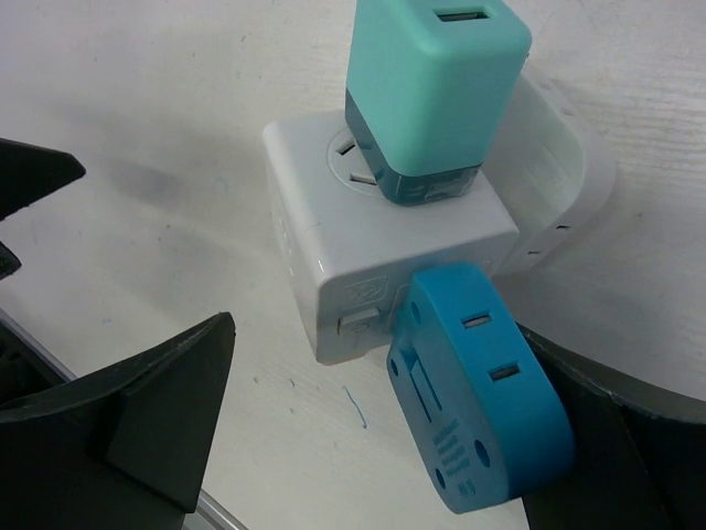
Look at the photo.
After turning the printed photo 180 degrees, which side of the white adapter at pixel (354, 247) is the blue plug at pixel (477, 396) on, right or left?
left

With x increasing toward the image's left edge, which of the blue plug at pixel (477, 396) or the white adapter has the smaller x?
the blue plug

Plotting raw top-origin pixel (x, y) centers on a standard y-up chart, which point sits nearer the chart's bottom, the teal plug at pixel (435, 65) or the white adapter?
the teal plug

